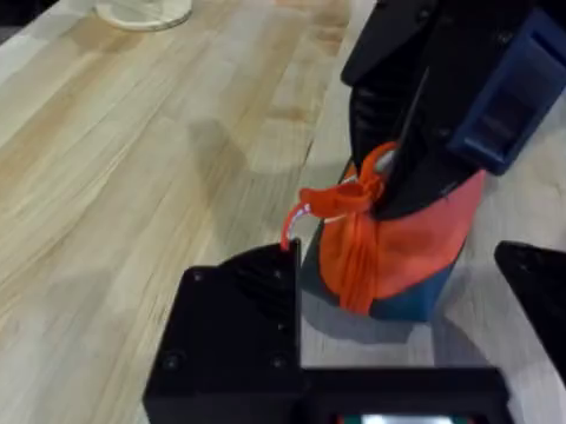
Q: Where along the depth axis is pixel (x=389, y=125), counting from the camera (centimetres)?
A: Roughly 20.4 cm.
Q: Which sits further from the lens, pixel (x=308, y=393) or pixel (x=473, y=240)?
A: Pixel (x=473, y=240).
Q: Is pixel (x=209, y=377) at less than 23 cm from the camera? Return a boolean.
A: True
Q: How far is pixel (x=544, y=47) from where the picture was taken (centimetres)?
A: Roughly 14.2 cm.
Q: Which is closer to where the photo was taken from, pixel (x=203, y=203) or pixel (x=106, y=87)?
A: Pixel (x=203, y=203).
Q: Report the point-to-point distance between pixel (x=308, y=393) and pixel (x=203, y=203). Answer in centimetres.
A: Roughly 21.7 cm.
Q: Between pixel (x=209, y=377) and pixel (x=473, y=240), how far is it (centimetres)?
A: Roughly 24.3 cm.
